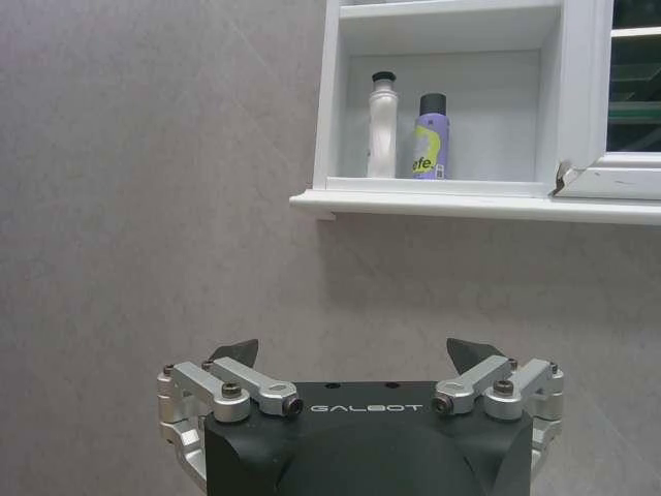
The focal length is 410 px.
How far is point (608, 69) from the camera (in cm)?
42.6
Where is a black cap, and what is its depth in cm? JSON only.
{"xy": [432, 102], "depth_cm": 51.6}
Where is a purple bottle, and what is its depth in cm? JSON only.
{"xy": [432, 124], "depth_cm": 51.2}
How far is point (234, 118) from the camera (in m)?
0.646
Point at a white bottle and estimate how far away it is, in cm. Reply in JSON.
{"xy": [382, 162], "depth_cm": 51.6}
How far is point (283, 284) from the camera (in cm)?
61.3
